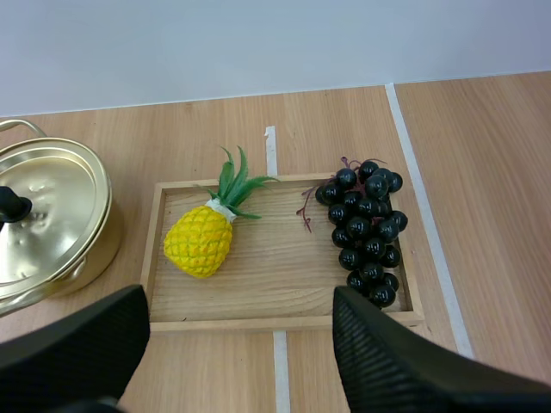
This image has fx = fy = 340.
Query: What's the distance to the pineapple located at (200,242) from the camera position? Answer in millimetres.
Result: 293 mm.
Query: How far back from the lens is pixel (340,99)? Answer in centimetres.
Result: 45 cm.
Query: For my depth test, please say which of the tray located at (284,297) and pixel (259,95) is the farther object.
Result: Pixel (259,95).
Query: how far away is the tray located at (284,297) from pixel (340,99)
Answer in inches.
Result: 11 in.
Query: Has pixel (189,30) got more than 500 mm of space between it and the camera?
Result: No.
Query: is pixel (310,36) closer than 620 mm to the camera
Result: Yes.
